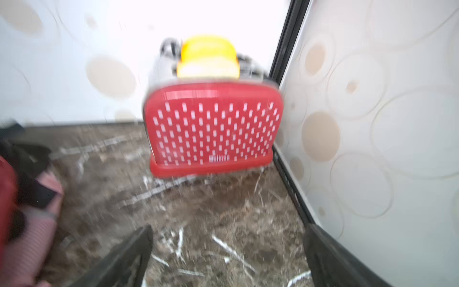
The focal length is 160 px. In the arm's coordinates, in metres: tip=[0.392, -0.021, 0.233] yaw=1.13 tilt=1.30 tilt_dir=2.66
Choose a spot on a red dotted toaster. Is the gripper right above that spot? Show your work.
Red dotted toaster: pixel (213, 127)
Going straight down, the gripper lands: below the picture
Error right in the picture ≈ -0.019 m
Error up in the picture ≈ 0.185 m
Picture right, in the arm's axes = (cos(yaw), sin(yaw)) = (cos(1.13), sin(1.13)) = (0.427, 0.904)
Picture up, in the arm's axes = (-sin(yaw), cos(yaw)) = (-0.904, 0.427)
Move = error right · picture right + error up · picture up = -0.019 · (0.427, 0.904) + 0.185 · (-0.904, 0.427) = (-0.175, 0.062) m
Goal = tip + move = (0.392, -0.021) + (-0.175, 0.062) = (0.217, 0.041) m
Distance to move = √((-0.175)² + 0.062²) = 0.186 m
Lined up (within 0.02 m)? 0.186 ≥ 0.02, so no
